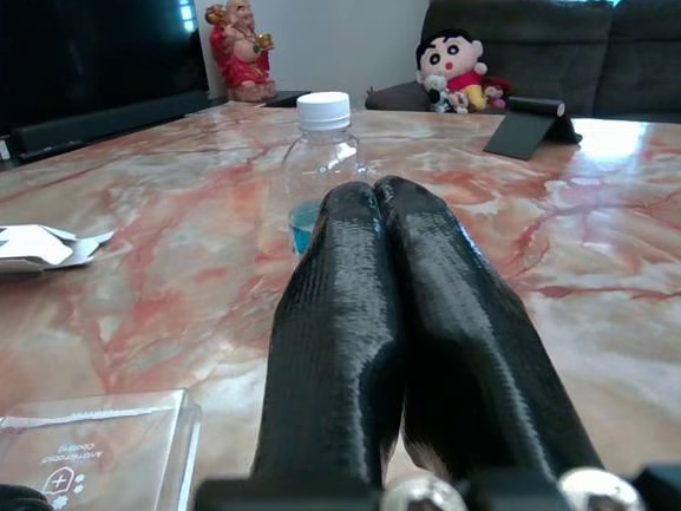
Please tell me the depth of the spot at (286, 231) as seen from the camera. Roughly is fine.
42 centimeters
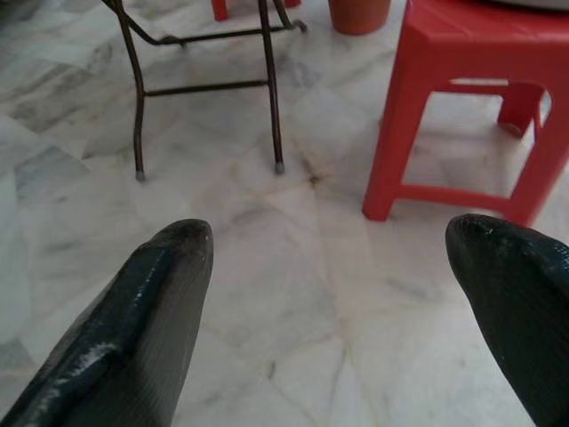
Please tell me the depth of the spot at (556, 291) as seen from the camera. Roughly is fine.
6 centimeters
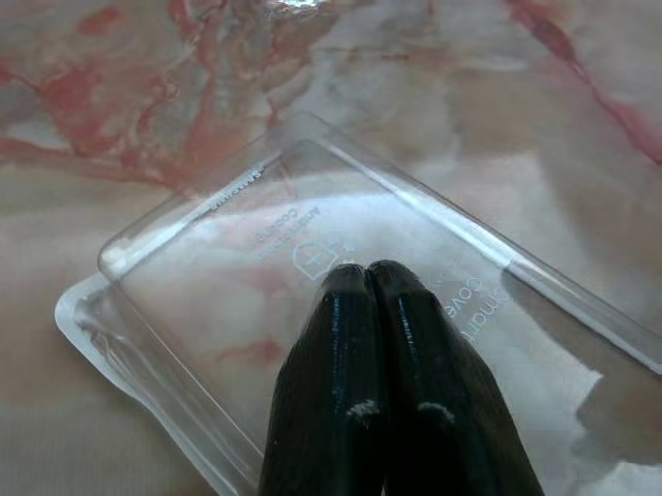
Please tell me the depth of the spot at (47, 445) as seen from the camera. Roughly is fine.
10 centimeters
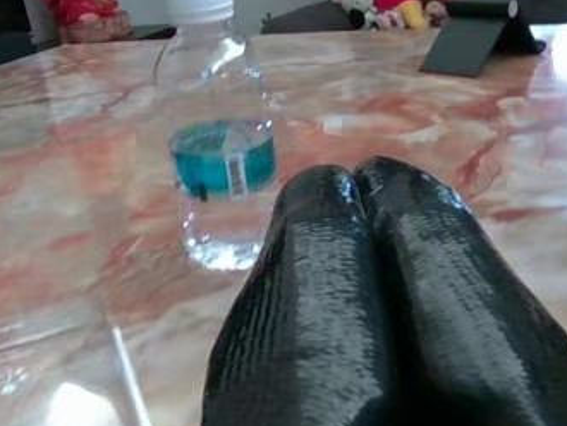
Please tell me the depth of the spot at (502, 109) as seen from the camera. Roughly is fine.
54 centimeters
